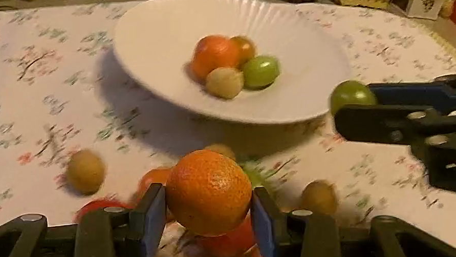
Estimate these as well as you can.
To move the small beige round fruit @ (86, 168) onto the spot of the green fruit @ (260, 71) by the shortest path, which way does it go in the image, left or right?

right

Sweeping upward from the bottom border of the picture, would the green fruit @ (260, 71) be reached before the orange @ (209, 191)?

no

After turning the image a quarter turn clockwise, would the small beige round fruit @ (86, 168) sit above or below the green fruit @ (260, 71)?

above

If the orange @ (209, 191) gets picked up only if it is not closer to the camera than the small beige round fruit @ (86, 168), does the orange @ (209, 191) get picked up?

no

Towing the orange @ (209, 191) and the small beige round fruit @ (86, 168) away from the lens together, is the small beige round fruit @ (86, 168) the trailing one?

no

